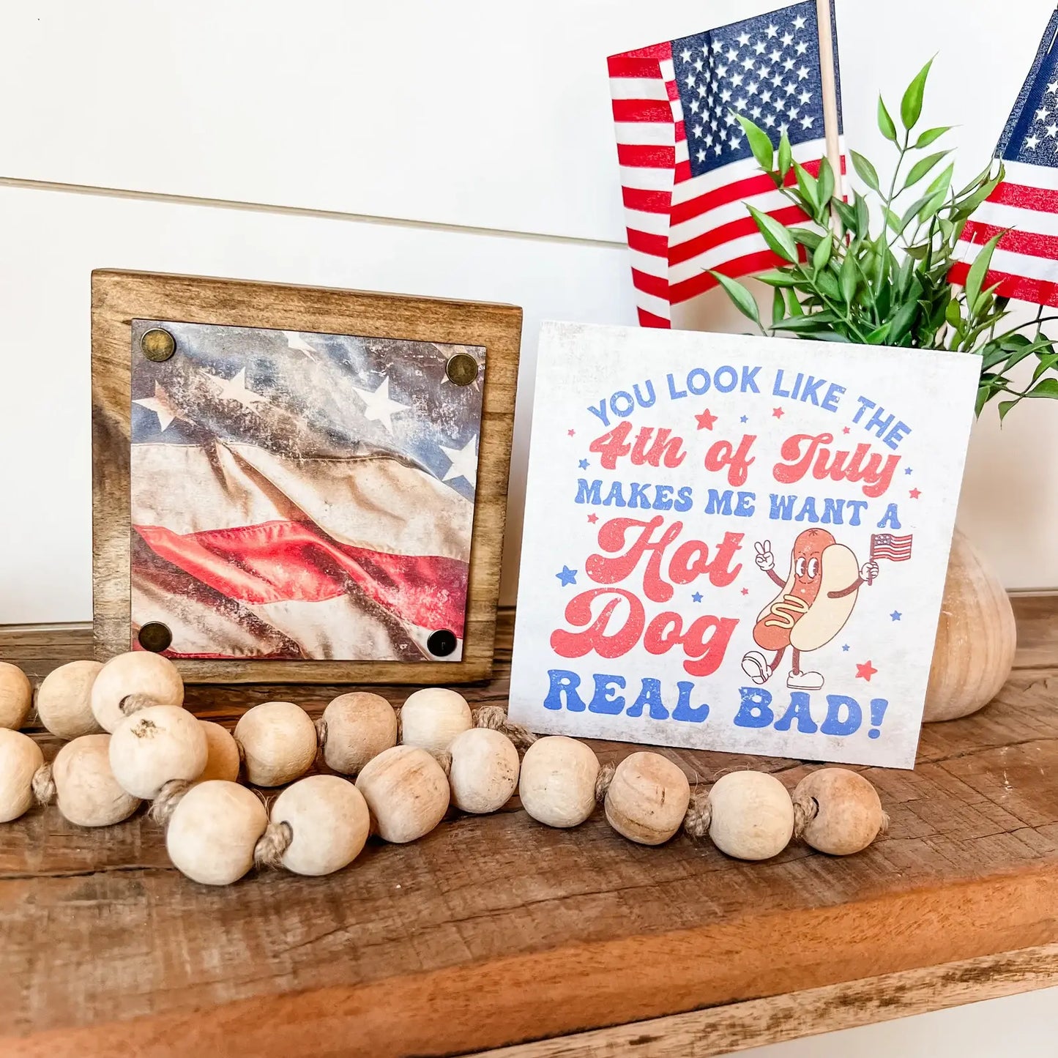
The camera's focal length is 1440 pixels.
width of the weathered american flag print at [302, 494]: 10cm
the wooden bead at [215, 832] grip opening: 2cm
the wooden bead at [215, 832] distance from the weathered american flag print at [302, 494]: 11cm
